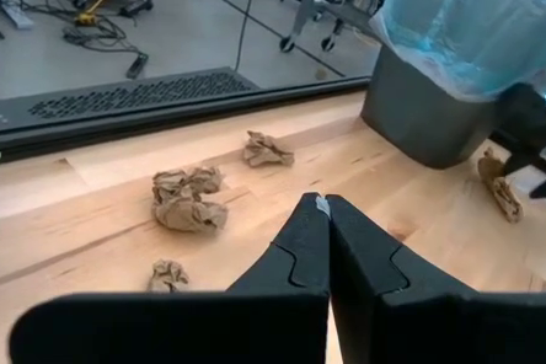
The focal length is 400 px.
[request] Relative to the gripper, how far over to the left or right is the light-blue bag @ (x=474, y=21)?
A) 154 millimeters left
B) 154 millimeters right
[reply] B
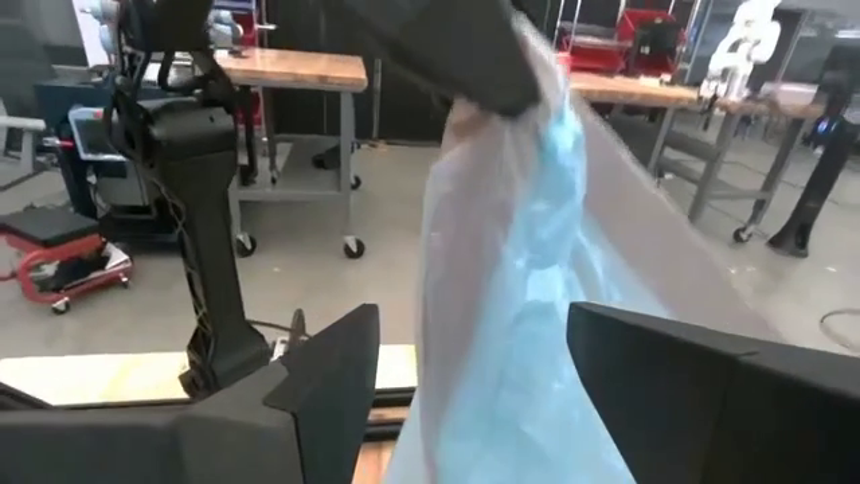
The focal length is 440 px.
[request] Relative to the gripper, how far over to the left or right is the light-blue bag @ (x=539, y=269), in millimeters?
[reply] 20 millimeters right.
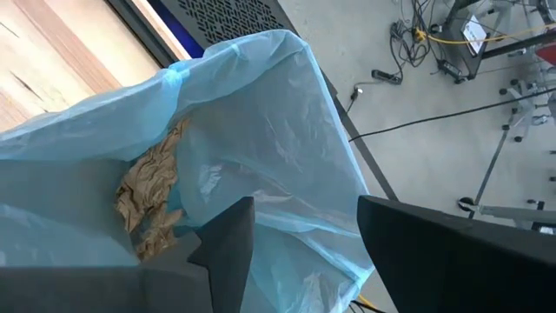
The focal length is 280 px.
[request] Relative to the gripper, how far over to the left or right is the crumpled brown scrap @ (x=152, y=196)?
A) 140 millimeters right
B) 140 millimeters left
[reply] B
